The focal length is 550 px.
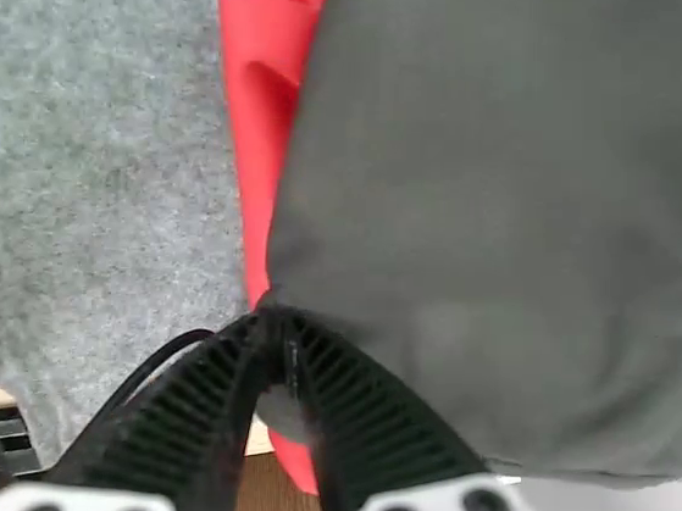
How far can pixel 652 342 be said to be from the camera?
0.156 m

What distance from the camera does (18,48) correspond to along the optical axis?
132 millimetres

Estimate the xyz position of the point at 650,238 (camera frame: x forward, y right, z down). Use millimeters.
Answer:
(150, 81, -5)

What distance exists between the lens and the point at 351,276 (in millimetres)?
138

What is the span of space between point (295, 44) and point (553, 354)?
10.6cm

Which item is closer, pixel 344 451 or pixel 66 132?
pixel 344 451

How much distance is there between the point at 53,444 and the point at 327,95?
0.146 meters

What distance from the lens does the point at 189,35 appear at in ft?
0.444

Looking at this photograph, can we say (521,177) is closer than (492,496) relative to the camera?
No

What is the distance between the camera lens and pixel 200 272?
6.38 inches

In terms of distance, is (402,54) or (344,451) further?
(402,54)

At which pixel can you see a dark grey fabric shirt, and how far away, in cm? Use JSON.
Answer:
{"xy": [484, 209], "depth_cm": 14.1}

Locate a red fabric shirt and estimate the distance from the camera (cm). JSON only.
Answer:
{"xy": [266, 111], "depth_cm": 13.0}

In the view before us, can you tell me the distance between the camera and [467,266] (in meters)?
0.142

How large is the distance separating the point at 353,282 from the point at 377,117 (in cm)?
4.0

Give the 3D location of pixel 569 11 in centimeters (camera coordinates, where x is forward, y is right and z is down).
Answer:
(12.8, 5.2, -5.6)

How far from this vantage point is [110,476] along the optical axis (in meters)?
0.082

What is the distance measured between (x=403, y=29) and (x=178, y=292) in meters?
0.096

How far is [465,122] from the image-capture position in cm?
13.2
